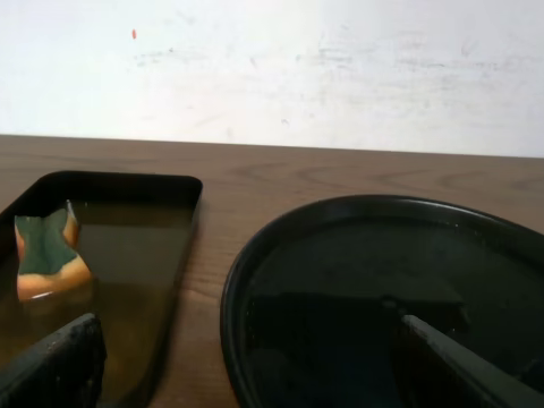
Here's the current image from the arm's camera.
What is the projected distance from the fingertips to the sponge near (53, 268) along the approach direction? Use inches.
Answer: 7.3in
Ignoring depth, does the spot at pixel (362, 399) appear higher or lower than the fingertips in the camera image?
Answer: Lower
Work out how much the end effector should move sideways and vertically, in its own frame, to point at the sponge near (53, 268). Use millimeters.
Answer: Left 166mm and down 114mm
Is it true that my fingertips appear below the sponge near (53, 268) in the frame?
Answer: Yes
